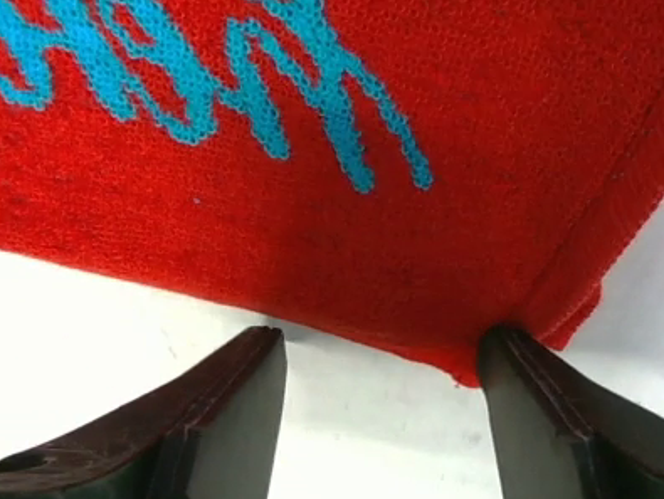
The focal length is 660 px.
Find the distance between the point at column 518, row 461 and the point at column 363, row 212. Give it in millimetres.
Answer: Approximately 53 mm.
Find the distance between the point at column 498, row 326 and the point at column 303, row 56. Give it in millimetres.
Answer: Approximately 68 mm.
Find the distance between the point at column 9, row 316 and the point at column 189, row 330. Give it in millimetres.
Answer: Approximately 45 mm.
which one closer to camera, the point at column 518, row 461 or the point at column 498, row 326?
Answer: The point at column 518, row 461.
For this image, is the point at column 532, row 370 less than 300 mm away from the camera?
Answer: Yes.
